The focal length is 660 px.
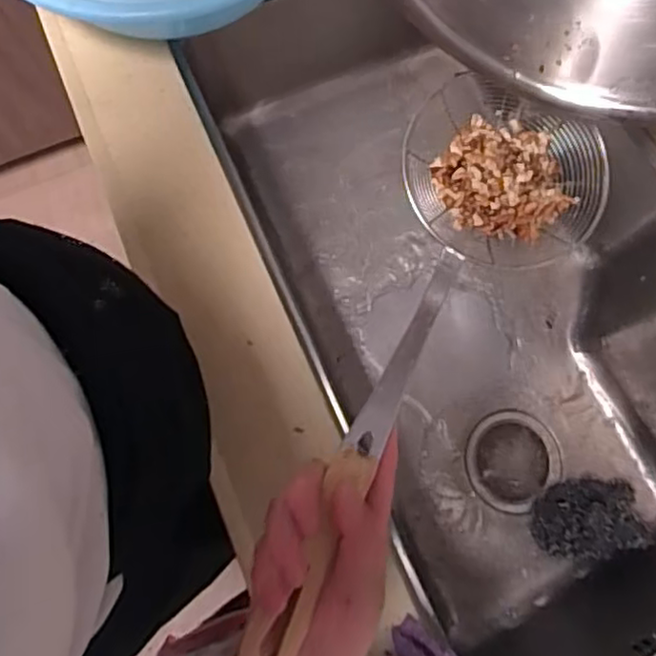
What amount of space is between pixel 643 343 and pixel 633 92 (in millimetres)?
408

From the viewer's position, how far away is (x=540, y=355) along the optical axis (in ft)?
2.726

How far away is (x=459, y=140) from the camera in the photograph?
0.485 meters

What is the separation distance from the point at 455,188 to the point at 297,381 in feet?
0.722

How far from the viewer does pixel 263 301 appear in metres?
0.606

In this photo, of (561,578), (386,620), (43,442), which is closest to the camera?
(43,442)

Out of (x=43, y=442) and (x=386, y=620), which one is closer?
(x=43, y=442)

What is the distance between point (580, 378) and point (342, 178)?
1.290 feet

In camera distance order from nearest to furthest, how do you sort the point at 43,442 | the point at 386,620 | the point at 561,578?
the point at 43,442
the point at 386,620
the point at 561,578

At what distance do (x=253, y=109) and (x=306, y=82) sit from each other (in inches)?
3.26

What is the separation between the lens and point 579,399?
821mm

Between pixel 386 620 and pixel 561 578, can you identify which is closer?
pixel 386 620

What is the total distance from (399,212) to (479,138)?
1.280ft

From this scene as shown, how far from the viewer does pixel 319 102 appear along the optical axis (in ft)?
2.873

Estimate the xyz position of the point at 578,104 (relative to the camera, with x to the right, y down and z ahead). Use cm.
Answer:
(16.6, -14.8, 40.6)

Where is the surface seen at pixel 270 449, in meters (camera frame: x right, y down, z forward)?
(-0.046, 0.092, 0.568)

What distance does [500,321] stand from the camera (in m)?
0.836

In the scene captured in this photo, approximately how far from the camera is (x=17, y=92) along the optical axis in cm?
116.0

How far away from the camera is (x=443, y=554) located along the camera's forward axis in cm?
79.2

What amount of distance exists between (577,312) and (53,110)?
3.293 feet

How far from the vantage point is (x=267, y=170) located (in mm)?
868

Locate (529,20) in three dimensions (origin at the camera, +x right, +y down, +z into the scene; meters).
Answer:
(0.139, -0.211, 0.412)
